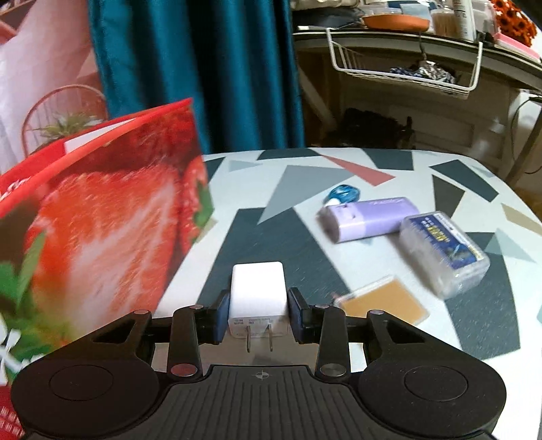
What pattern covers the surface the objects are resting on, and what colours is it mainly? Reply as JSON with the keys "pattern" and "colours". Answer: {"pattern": "geometric triangles", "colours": ["white", "grey"]}
Next, the distance between the purple case near column 369, row 218 and the blue clip near column 345, row 195. Roughly is fine. Answer: 6 cm
how far away is the tan card near column 384, row 301 from the camera in this shot
Roughly is fine. Answer: 16 cm
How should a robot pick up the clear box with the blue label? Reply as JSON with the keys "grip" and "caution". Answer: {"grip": "hold it gently by two opposite sides", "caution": "avoid squeezing hard, since clear plastic can crack or bend"}
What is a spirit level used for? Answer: It is used to check whether a surface is level or upright.
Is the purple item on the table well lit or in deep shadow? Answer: Well lit
